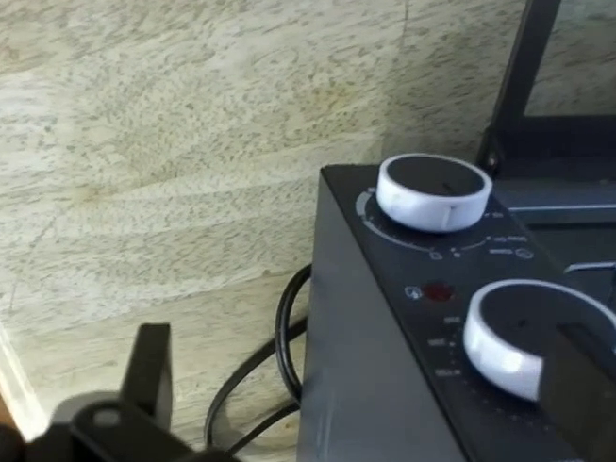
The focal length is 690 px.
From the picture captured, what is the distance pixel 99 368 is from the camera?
13.88 inches

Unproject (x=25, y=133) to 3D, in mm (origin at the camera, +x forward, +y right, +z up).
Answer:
(295, -124, 43)

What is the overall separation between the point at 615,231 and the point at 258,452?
22.2cm

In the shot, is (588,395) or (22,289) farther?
(22,289)

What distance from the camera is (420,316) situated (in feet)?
0.740

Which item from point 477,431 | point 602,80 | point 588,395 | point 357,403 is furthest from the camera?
point 602,80

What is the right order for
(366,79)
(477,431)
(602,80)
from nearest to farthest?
(477,431) → (366,79) → (602,80)

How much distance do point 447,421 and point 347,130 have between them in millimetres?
174

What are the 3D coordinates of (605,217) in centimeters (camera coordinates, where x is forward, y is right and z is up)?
(33.0, 13.2, 0.6)

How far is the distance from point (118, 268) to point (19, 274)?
0.048 meters

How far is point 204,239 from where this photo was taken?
337mm

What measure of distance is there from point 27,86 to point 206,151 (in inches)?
3.26

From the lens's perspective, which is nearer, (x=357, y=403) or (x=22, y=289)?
(x=357, y=403)

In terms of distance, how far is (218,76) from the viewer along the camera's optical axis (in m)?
0.306

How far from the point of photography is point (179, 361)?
363mm

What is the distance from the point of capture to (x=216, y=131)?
1.036 ft

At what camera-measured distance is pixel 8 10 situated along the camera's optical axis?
273 mm

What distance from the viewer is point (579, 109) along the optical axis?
35.4 centimetres

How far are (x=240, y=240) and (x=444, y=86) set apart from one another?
120 millimetres

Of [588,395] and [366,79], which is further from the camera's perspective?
[366,79]

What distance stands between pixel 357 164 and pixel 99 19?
0.126m

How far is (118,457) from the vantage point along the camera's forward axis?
3.98 inches

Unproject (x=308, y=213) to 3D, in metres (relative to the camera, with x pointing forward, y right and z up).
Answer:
(0.345, 0.000, 0.008)
